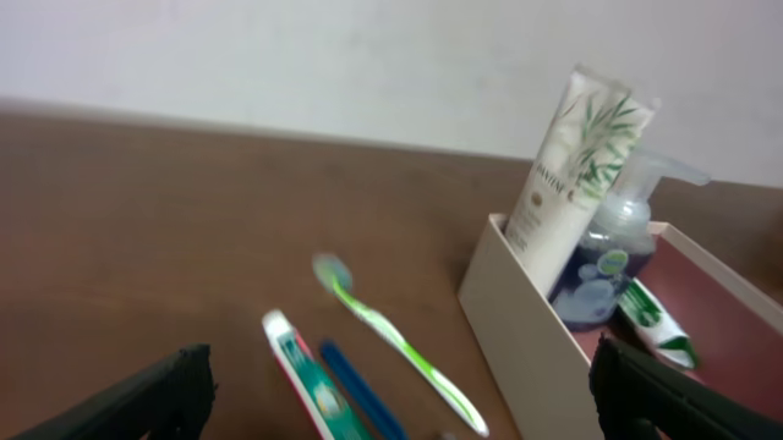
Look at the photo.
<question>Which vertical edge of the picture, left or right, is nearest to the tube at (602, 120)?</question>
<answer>right</answer>
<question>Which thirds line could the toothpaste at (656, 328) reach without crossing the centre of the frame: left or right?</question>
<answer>right</answer>
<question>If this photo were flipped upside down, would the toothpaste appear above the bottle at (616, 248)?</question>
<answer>yes</answer>
